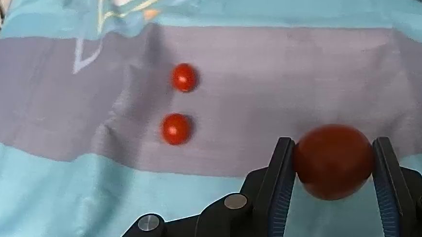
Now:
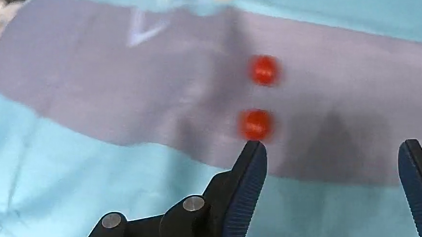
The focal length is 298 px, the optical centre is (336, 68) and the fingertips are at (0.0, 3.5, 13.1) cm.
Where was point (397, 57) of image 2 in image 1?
[318, 47]
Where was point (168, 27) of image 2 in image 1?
[101, 51]
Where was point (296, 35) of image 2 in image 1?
[215, 40]
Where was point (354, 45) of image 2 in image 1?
[274, 41]
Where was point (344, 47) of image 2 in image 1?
[264, 44]
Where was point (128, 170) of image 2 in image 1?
[71, 181]
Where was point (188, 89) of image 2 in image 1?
[114, 103]
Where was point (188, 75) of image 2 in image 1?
[116, 91]
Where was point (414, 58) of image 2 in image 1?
[337, 45]
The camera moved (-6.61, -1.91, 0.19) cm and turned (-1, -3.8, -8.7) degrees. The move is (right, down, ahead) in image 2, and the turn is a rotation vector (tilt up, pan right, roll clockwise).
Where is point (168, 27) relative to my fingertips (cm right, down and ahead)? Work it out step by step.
Same point in image 1: (101, 51)
Lens distortion: too large to triangulate
Depth ≈ 28.2 cm
Right of the camera ≈ -18.0 cm
Down from the camera ≈ -4.4 cm
Offset = (right, down, depth) - fingertips = (-18.0, -4.4, 28.2) - (0.0, 3.5, 13.1) = (-18.0, -7.9, 15.1) cm
Between the fingers? no
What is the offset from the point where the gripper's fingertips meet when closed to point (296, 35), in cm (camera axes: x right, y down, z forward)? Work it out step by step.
Same point in image 1: (215, 40)
Lens distortion: too large to triangulate
Depth ≈ 30.8 cm
Right of the camera = (x - centre x) · depth / focal length = (296 - 336) · 30.8 / 298 = -4.1 cm
Down from the camera = (y - centre y) · depth / focal length = (35 - 68) · 30.8 / 298 = -3.4 cm
Offset = (right, down, depth) - fingertips = (-4.1, -3.4, 30.8) - (0.0, 3.5, 13.1) = (-4.1, -6.9, 17.7) cm
Between the fingers? no
